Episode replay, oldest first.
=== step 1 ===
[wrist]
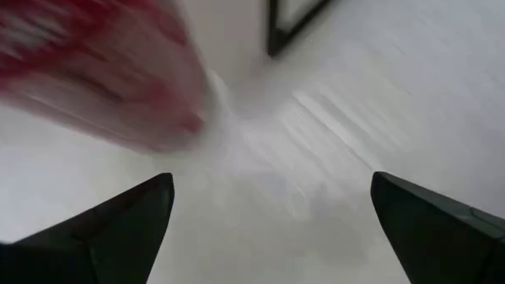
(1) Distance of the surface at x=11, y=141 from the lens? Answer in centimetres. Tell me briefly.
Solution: Depth: 16.1 cm.
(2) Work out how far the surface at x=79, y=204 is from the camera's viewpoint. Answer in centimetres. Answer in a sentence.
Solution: The surface at x=79, y=204 sits about 15.4 cm away.
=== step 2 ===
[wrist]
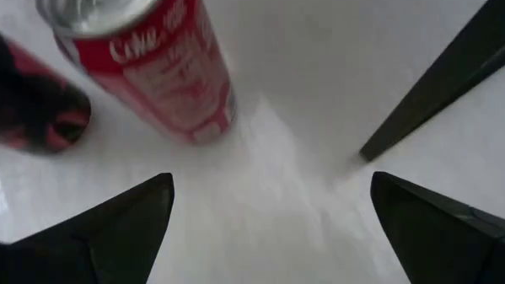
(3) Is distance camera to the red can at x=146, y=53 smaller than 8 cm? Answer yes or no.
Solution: No.
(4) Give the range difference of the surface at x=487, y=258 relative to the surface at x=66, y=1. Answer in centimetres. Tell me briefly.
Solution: Just about -4.1 cm.
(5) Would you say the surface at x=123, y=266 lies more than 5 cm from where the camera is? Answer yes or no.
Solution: Yes.
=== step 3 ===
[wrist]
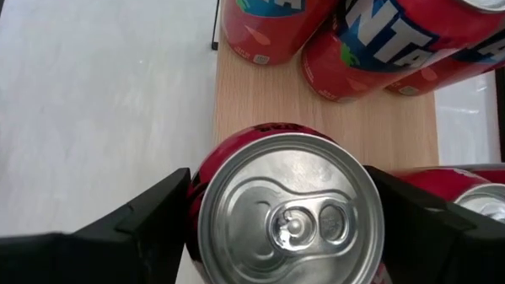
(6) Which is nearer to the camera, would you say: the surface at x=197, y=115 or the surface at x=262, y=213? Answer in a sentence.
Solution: The surface at x=262, y=213 is in front.
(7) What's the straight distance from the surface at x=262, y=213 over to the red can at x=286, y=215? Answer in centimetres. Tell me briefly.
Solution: Close to 0.7 cm.
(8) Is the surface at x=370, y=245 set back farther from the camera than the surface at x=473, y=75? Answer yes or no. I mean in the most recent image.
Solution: No.
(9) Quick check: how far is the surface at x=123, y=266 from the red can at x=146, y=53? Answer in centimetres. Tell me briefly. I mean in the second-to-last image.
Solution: About 7.6 cm apart.
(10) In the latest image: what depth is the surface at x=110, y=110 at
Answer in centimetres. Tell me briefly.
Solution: About 32.3 cm.
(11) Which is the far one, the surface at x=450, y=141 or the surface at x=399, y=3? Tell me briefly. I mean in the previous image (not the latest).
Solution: Farther: the surface at x=399, y=3
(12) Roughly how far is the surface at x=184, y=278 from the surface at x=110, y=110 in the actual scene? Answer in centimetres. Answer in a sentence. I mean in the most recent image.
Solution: That's roughly 21.5 cm.
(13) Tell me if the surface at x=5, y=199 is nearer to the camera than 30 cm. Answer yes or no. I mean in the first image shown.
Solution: Yes.
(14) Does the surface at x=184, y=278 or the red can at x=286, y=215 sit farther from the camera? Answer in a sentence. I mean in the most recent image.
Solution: The surface at x=184, y=278 is more distant.
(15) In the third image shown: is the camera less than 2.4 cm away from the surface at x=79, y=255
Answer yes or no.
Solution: No.
